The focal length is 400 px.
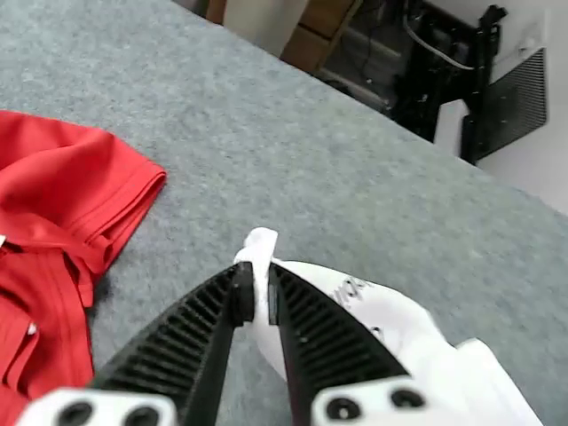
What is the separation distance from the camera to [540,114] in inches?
32.22

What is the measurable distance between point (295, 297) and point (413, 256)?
31.7 cm

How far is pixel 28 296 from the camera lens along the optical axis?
0.959 ft

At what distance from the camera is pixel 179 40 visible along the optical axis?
42.3 cm

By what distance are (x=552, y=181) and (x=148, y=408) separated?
861 millimetres

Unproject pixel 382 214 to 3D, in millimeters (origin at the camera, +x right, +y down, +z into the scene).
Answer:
(111, 7, 409)

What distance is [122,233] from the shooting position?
1.098 feet

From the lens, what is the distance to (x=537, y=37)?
890mm

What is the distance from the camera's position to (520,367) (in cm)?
38.6

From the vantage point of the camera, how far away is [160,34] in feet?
1.38

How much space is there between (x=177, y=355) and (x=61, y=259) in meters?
0.25

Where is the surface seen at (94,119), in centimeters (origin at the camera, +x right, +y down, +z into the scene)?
(-16.3, -8.1, 37.1)

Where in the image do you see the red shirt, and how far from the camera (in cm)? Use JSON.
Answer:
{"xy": [62, 204], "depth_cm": 32.0}

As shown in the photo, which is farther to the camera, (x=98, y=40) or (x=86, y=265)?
(x=98, y=40)

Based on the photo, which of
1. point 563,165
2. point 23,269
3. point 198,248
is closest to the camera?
point 23,269

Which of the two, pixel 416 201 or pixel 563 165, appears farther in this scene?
pixel 563 165

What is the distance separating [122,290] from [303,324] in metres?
0.26

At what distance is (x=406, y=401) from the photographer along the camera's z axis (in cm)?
7.5
